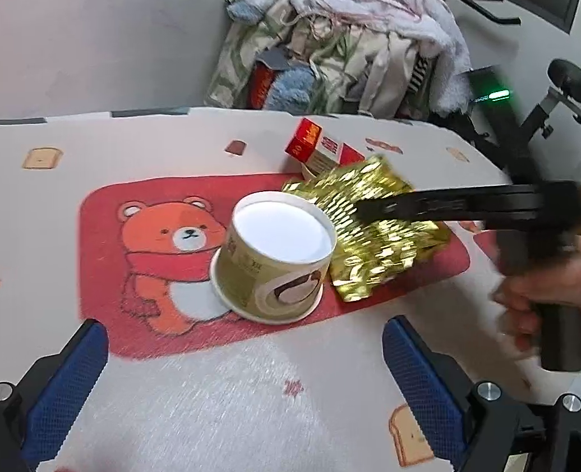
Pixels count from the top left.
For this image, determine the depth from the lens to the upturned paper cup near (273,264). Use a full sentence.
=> The range from the camera to the upturned paper cup near (273,264) is 20.3cm.
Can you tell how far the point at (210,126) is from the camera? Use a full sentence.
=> Along the camera's viewing axis, the point at (210,126) is 41.9cm out.
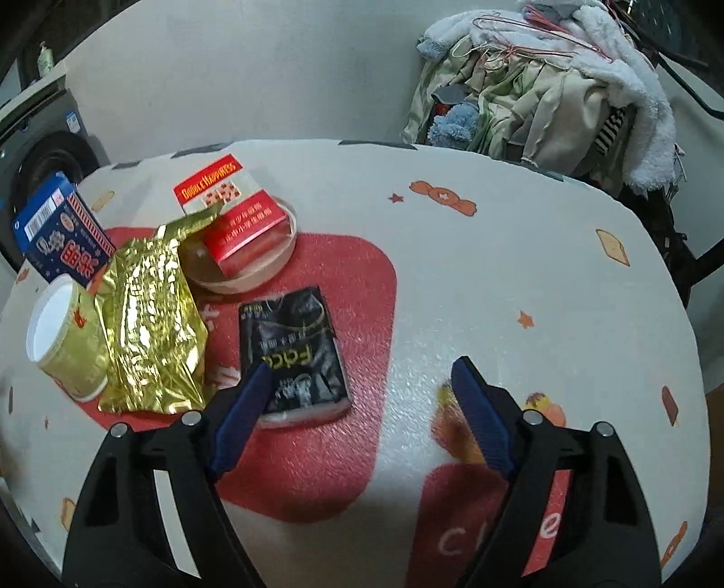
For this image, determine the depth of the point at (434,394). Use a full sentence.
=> The range from the camera to the point at (434,394) is 12.9cm.
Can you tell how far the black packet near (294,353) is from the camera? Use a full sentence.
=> Along the camera's viewing axis, the black packet near (294,353) is 12.4cm out.
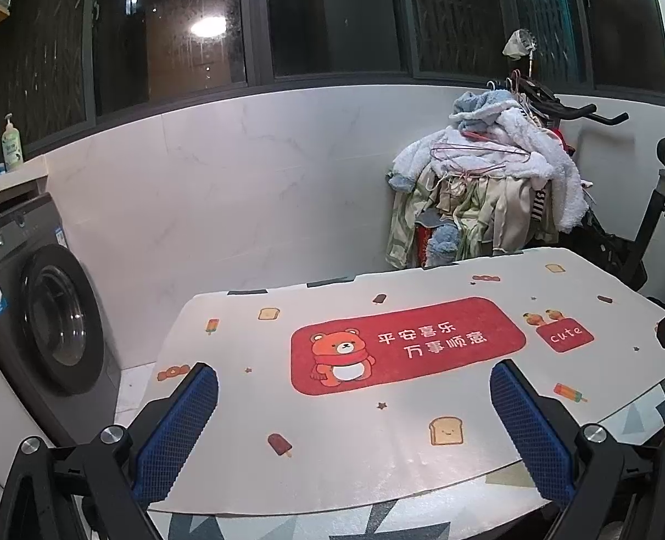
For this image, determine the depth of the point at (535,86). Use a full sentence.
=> The range from the camera to the point at (535,86) is 116.4cm.
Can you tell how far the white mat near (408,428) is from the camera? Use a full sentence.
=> Along the camera's viewing axis, the white mat near (408,428) is 37.4cm out.
